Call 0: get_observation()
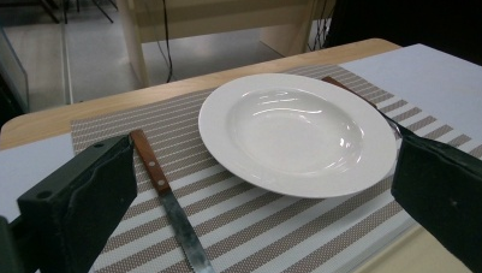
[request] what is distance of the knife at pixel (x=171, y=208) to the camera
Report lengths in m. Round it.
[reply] approx. 0.23 m
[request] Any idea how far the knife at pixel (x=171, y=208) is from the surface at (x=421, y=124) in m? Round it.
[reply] approx. 0.35 m
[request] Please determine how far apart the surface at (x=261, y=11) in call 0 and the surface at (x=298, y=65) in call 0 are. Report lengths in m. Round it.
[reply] approx. 1.29 m
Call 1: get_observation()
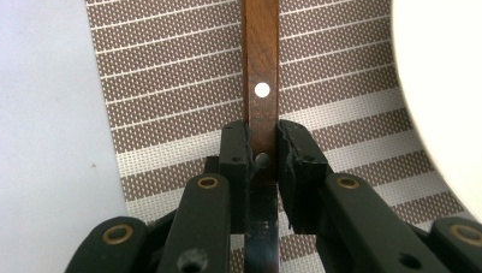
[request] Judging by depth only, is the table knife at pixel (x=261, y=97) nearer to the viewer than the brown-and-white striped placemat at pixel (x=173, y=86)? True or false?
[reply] true
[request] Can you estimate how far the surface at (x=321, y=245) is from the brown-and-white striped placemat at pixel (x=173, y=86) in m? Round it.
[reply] approx. 0.10 m
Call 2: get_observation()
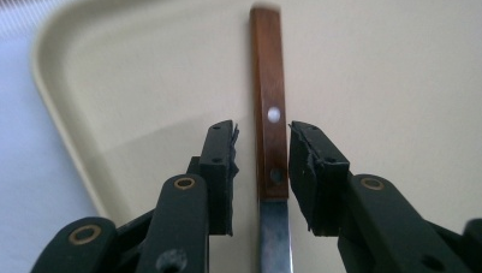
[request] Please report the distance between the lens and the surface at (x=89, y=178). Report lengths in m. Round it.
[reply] approx. 0.09 m
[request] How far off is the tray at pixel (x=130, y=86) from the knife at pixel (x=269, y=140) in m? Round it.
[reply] approx. 0.07 m
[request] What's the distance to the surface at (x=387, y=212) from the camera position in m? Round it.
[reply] approx. 0.06 m
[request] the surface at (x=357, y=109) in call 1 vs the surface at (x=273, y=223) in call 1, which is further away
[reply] the surface at (x=357, y=109) in call 1
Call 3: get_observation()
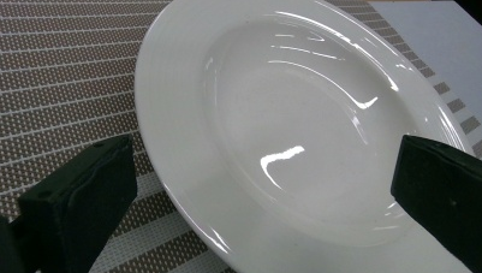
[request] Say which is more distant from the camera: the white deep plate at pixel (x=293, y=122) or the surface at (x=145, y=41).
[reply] the white deep plate at pixel (x=293, y=122)
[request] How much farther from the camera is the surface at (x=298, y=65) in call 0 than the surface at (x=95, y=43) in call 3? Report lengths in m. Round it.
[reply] 0.37 m
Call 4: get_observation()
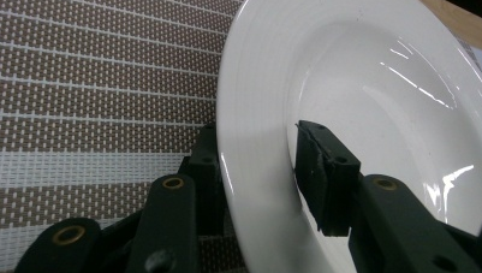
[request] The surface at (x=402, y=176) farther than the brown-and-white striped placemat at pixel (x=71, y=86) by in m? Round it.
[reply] approx. 0.06 m
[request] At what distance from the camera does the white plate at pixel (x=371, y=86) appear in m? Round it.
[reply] approx. 0.16 m
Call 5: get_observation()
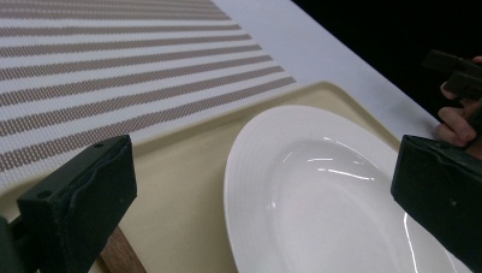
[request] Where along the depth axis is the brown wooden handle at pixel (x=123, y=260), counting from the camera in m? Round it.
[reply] approx. 0.12 m
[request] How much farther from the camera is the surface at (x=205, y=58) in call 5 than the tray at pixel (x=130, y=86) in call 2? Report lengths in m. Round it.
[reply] 0.17 m
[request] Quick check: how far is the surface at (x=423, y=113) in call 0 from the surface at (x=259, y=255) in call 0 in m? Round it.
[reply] approx. 0.33 m
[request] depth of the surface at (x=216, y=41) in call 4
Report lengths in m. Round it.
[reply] approx. 0.13 m
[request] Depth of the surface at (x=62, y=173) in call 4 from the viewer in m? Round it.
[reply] approx. 0.08 m
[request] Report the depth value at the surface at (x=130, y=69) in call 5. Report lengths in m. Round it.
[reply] approx. 0.22 m
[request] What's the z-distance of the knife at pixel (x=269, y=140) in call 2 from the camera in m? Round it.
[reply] approx. 0.11 m
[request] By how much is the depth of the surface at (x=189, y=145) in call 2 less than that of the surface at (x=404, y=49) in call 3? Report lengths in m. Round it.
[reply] 0.19 m
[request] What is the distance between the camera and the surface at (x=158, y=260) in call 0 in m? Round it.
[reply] approx. 0.20 m
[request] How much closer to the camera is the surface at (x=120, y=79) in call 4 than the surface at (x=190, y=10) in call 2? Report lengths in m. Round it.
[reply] 0.03 m
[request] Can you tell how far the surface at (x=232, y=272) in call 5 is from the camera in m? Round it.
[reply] approx. 0.15 m
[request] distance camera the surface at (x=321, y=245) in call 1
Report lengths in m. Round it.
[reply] approx. 0.08 m
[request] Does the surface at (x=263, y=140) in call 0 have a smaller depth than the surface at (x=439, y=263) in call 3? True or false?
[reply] false
